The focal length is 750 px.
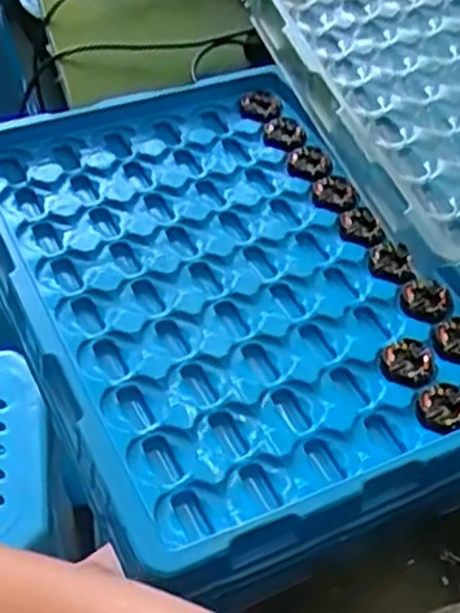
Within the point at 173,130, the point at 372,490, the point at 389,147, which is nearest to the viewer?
the point at 372,490

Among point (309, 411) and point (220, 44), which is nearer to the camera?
point (309, 411)

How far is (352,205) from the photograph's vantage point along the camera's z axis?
53.5cm

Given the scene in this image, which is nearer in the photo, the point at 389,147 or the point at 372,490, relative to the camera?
the point at 372,490

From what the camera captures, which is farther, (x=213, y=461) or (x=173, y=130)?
(x=173, y=130)

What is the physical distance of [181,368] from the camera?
0.437 metres

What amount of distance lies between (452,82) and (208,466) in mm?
367

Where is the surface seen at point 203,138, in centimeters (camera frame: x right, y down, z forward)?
(-1.9, -12.5, 59.2)

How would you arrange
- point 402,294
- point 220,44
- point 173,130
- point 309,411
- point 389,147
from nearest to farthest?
point 309,411
point 402,294
point 389,147
point 173,130
point 220,44

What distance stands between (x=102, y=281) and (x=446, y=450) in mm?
238

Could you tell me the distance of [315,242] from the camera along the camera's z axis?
1.706 ft

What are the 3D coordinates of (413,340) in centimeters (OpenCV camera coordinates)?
(11.2, 2.1, 44.9)

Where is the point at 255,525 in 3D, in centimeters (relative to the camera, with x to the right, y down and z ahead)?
(1.2, 10.6, 34.8)

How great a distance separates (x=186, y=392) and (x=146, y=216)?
15.5 cm

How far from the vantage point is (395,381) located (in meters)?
0.430

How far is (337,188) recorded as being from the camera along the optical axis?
0.545m

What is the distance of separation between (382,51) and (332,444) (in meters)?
0.352

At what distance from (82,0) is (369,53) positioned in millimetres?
360

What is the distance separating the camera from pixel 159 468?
15.30 inches

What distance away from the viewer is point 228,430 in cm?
40.7

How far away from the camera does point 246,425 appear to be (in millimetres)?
409

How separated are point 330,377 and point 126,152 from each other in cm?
24.5

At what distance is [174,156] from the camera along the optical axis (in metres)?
0.577
